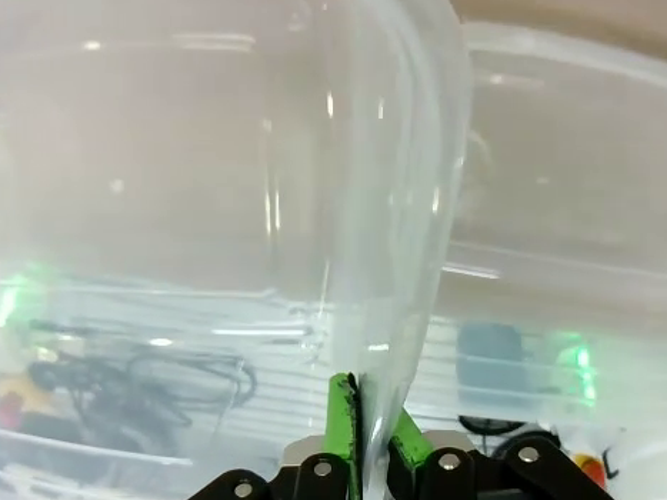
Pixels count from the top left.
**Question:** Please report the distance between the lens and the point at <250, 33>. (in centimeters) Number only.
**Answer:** 21.4

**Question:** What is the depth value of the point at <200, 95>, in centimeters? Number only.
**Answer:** 22.6

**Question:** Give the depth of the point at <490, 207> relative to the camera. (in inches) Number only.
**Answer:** 12.4

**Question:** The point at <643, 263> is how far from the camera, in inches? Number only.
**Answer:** 12.7

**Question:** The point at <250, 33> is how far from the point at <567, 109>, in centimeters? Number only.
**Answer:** 17.8

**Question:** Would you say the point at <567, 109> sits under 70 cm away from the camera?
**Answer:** Yes

